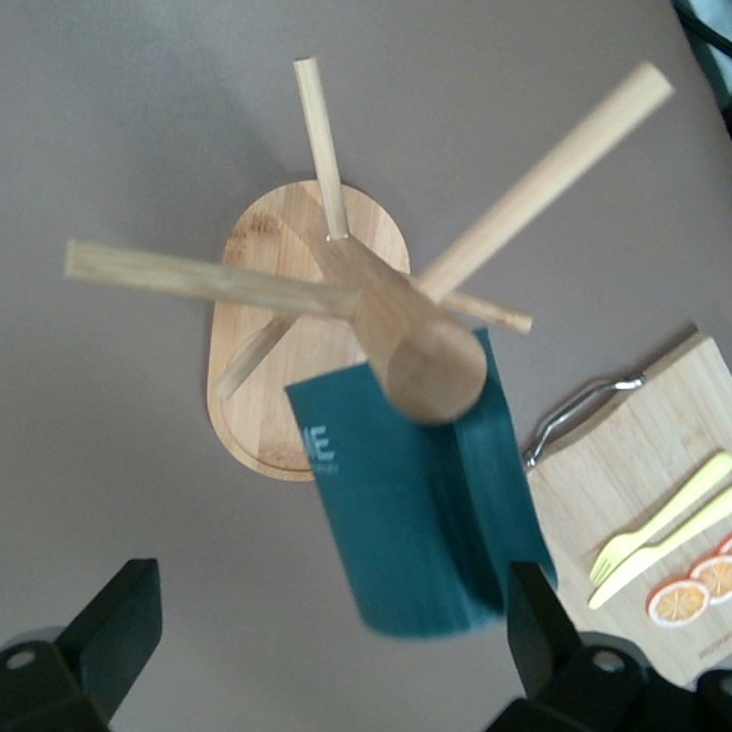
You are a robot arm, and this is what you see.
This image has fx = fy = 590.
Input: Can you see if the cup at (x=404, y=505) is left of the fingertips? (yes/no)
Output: no
